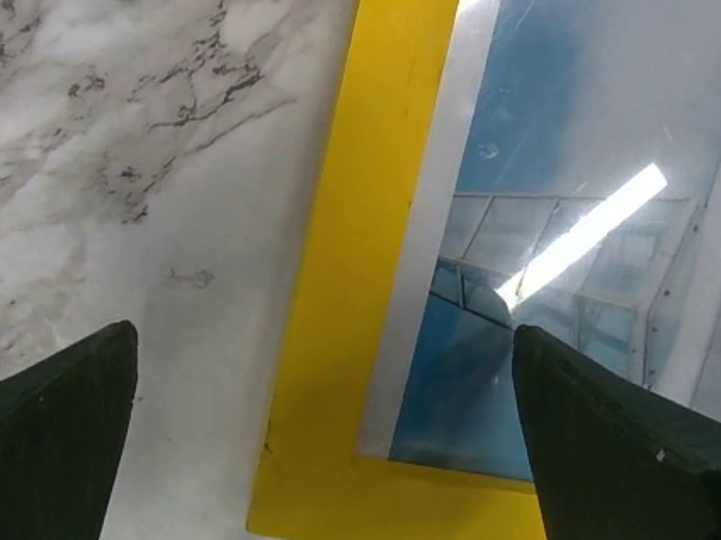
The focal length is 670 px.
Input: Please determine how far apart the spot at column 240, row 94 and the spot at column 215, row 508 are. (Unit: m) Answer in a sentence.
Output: distance from the spot at column 240, row 94 to the spot at column 215, row 508 is roughly 0.103 m
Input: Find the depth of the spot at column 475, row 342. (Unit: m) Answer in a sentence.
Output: Measured from the camera, the spot at column 475, row 342 is 0.157 m away.
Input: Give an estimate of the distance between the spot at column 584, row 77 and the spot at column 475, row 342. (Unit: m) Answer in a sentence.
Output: Going straight from the spot at column 584, row 77 to the spot at column 475, row 342 covers 0.065 m.
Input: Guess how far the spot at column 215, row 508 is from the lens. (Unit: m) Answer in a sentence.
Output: The z-distance from the camera to the spot at column 215, row 508 is 0.171 m.
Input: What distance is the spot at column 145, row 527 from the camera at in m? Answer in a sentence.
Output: The distance from the camera to the spot at column 145, row 527 is 0.169 m.
